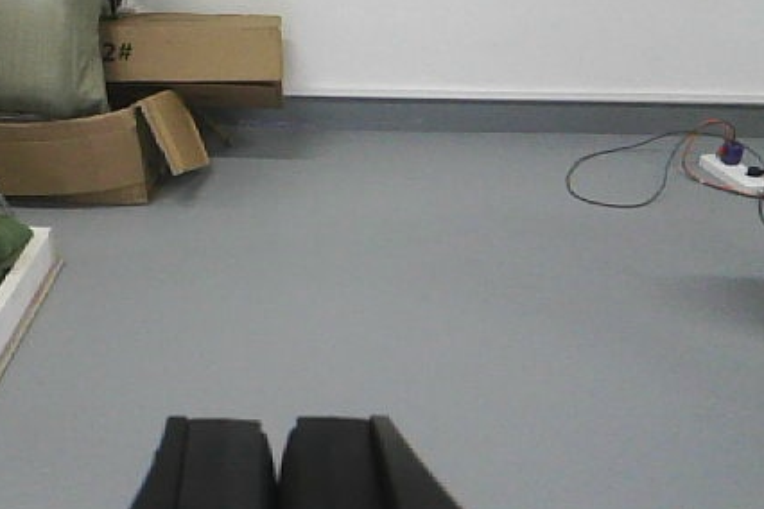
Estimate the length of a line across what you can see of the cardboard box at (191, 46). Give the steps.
Actual size ≈ 24.8 cm
Endpoints: (190, 103), (192, 15)
Apparent size = √((192 - 190)² + (103 - 15)²) = 88 px
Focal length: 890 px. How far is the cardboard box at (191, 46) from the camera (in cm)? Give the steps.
Distance from the camera = focal length × actual size / apparent size = 890 × 24.8 / 88 = 250.8 cm
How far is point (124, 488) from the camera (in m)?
1.333
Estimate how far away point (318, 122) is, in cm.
272.1
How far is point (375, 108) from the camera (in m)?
2.684
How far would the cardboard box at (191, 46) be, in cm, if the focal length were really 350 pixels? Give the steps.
Distance from the camera = focal length × actual size / apparent size = 350 × 24.8 / 88 = 98.6 cm
